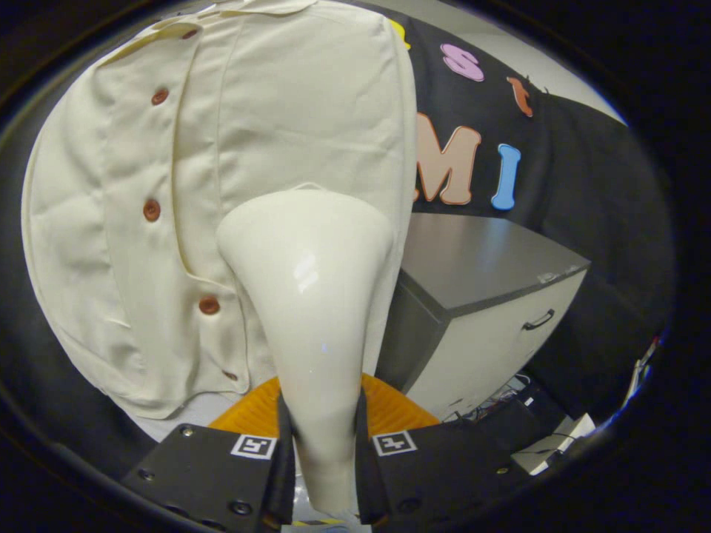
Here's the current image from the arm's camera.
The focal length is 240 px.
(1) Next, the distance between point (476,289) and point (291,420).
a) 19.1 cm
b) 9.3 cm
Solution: a
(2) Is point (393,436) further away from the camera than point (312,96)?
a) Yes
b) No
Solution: b
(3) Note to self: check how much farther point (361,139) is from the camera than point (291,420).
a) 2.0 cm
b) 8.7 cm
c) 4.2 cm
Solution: c
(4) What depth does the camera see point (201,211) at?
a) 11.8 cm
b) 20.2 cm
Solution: a
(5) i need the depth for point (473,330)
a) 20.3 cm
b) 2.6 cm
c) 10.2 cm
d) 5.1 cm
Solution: a
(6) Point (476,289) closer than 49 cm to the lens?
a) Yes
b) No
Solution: a
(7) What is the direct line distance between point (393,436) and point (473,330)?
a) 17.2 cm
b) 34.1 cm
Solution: a
